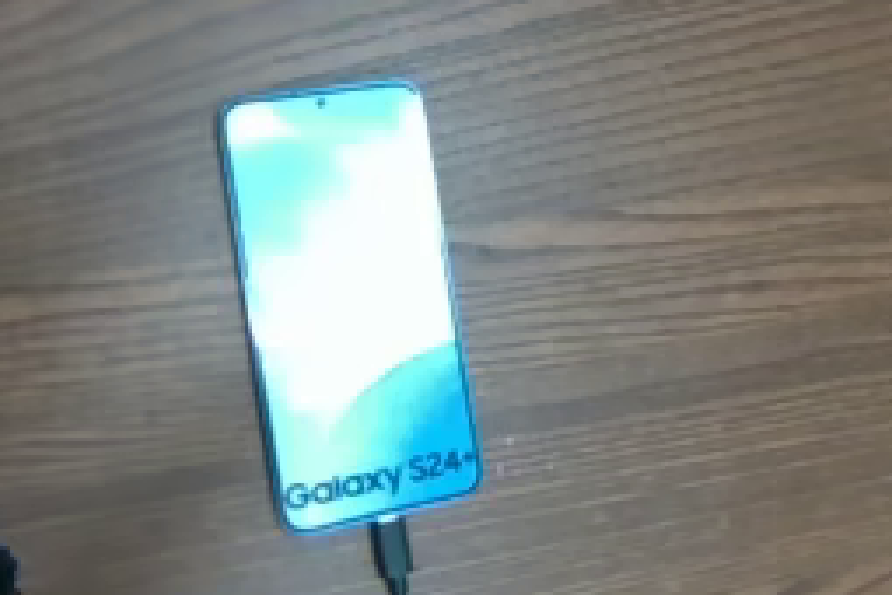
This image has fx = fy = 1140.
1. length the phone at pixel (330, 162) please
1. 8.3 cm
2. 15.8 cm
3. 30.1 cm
2
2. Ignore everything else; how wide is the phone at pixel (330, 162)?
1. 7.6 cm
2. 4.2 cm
1
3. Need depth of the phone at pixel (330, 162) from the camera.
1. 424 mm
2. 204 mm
1
